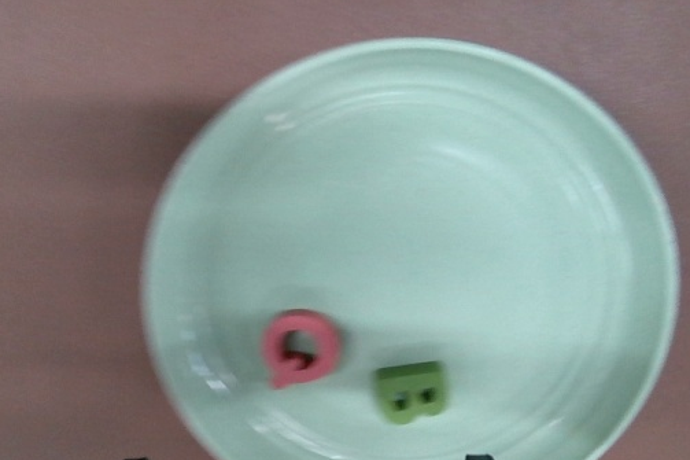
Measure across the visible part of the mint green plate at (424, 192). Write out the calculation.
Actual span ≈ 19.6 cm
Opposite edges: (143, 284), (676, 284)
Apparent span = 676 − 143 = 533 px
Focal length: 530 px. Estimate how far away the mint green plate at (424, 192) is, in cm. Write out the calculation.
Depth = focal length × actual span ÷ apparent span = 530 × 19.6 ÷ 533 = 19.5 cm
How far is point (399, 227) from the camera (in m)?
0.212
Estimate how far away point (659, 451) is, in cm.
23.8
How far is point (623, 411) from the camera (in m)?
0.206
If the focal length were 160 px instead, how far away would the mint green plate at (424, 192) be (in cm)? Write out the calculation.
Depth = focal length × actual span ÷ apparent span = 160 × 19.6 ÷ 533 = 5.9 cm
